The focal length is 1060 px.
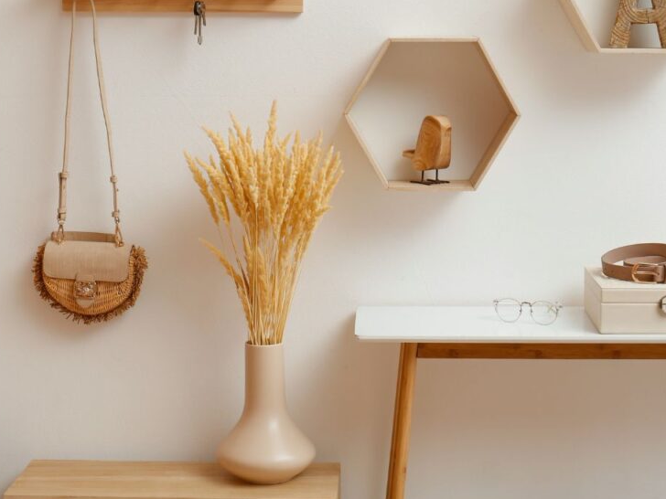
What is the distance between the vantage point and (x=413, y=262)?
2727 millimetres

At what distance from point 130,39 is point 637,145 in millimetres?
1301

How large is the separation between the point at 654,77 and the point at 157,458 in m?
1.60

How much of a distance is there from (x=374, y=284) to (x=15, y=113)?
1.02 m

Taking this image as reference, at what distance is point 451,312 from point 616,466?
62 centimetres

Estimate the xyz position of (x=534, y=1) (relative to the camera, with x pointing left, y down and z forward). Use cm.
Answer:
(-50, -61, 266)

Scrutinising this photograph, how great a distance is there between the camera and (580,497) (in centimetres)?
279

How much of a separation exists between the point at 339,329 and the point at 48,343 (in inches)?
30.3

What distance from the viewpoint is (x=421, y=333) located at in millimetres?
2418

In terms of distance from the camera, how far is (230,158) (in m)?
2.45

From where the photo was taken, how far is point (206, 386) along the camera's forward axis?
2.77m

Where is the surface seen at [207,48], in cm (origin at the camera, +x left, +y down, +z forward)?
(32, -51, 268)

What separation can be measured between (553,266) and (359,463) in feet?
2.35

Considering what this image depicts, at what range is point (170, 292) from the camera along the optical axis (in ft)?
9.01

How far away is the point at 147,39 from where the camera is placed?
2.67 m

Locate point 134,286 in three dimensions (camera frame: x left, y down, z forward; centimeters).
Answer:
(51, 9, 267)

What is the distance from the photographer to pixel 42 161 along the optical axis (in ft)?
8.88

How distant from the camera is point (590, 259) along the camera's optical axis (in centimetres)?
273
